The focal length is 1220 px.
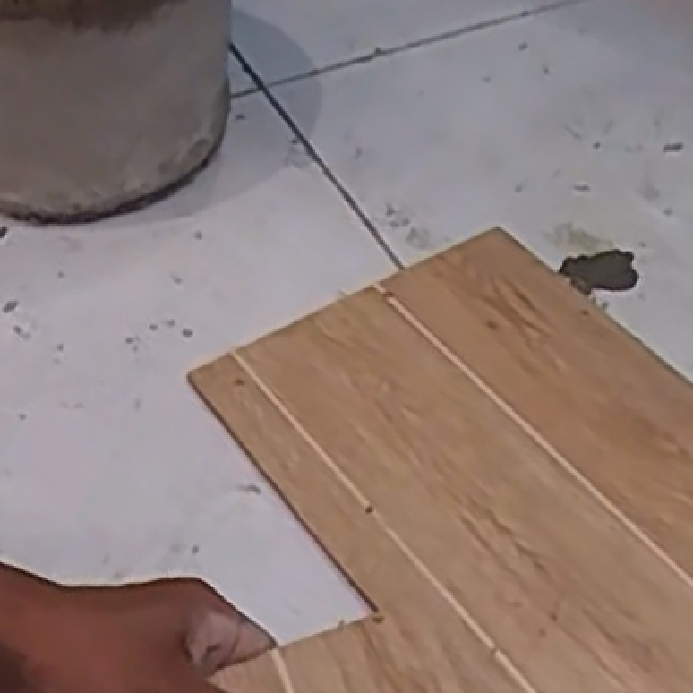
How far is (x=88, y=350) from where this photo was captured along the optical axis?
2.396ft

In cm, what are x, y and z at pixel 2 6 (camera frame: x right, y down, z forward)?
(-18.6, -18.3, 66.8)

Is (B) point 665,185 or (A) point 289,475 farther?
(B) point 665,185

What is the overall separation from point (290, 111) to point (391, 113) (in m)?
0.07

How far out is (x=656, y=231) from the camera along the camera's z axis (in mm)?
801

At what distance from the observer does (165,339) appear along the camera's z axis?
733 mm

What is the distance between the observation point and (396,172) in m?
0.85

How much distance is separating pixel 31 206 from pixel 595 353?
1.228 feet

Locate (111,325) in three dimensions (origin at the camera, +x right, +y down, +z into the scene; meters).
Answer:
(-0.142, -0.013, 0.741)

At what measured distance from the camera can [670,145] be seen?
854 mm

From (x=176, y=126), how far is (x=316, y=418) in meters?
0.24

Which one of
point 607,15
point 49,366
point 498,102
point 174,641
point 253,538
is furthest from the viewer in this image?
point 607,15

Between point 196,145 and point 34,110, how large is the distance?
139 mm

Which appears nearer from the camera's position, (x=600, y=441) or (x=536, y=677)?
(x=536, y=677)

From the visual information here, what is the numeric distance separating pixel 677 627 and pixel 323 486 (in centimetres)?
19.2

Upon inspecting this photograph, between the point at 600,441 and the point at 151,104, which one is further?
the point at 151,104

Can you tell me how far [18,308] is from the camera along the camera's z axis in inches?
29.90

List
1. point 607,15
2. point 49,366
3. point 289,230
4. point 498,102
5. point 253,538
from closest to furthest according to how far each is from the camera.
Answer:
point 253,538, point 49,366, point 289,230, point 498,102, point 607,15

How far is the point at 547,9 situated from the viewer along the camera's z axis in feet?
3.29

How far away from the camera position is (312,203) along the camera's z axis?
0.83m

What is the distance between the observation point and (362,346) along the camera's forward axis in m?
0.71

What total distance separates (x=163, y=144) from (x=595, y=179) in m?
0.29

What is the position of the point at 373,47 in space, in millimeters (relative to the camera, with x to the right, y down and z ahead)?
(21, -235, 972)
